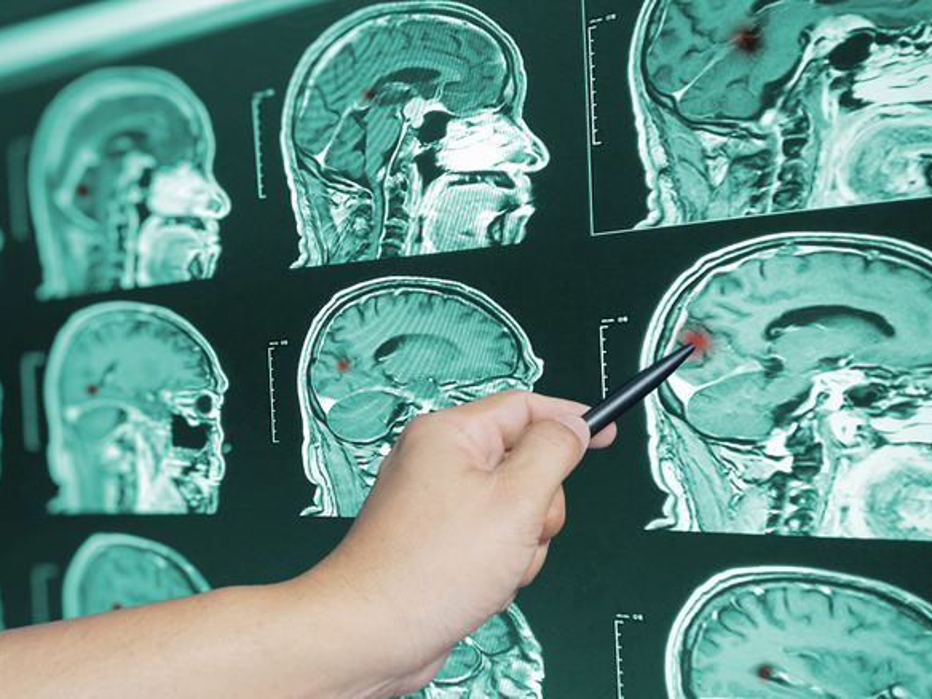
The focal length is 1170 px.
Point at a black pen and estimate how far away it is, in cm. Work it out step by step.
Pixel: (635, 390)
Opposite edges: (589, 425), (693, 345)
Apparent size = √((693 − 589)² + (425 − 345)²) = 131 px
Physical size ≈ 5.0 cm
Distance = focal length × physical size / apparent size = 1170 × 5.0 / 131 = 44.7 cm
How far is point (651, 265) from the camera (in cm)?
49.9
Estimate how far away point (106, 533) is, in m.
0.646
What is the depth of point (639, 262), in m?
0.501
